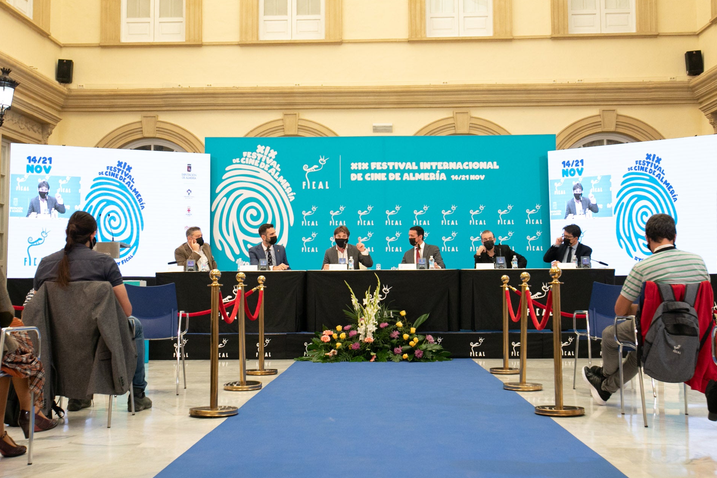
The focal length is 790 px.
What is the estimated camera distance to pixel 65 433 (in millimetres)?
4442

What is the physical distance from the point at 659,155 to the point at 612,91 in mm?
1708

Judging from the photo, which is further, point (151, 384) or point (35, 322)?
point (151, 384)

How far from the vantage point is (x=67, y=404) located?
5165mm

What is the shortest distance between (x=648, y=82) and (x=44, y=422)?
9.53 m

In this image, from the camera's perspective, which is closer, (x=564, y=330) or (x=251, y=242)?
(x=564, y=330)

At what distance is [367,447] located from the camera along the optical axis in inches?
156

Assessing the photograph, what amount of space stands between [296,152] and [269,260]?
2232 millimetres

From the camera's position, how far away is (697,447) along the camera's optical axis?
397 cm

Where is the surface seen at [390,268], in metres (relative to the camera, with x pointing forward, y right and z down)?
(10.68, 0.43, 0.39)

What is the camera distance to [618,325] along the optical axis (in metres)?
4.77

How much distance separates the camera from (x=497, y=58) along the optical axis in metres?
11.5

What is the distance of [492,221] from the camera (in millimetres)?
10862

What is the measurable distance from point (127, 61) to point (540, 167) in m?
6.20

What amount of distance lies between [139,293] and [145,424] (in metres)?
1.38

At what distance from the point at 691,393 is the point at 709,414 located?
2.20m

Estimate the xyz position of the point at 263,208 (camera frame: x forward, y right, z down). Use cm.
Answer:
(1101, -131, -42)

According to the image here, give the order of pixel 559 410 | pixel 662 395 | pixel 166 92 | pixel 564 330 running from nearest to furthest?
pixel 559 410 < pixel 662 395 < pixel 564 330 < pixel 166 92

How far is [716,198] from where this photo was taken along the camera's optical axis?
9.51 m

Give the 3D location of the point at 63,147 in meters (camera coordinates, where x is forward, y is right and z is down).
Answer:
(10.20, -3.80, -1.18)

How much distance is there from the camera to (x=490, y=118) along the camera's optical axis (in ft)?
37.6

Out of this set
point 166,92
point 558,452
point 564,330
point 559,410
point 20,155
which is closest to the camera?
point 558,452

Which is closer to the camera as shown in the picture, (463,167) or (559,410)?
(559,410)
